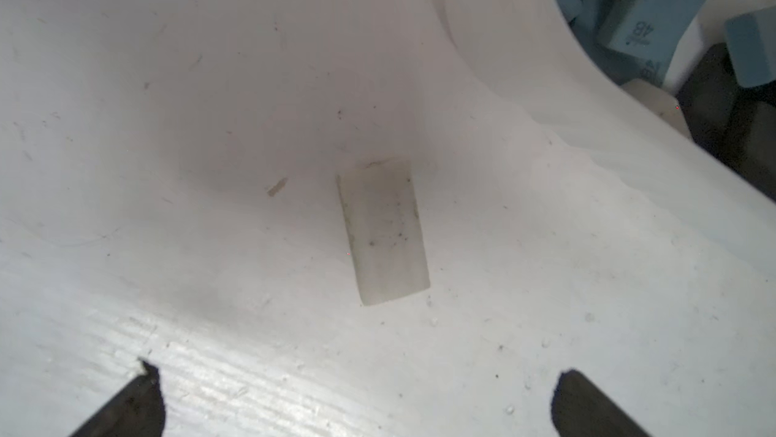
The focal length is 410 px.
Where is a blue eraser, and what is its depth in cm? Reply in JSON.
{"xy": [761, 33], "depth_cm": 15.1}
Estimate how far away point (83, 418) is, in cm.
13.3
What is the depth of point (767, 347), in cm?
18.9
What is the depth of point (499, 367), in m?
0.161
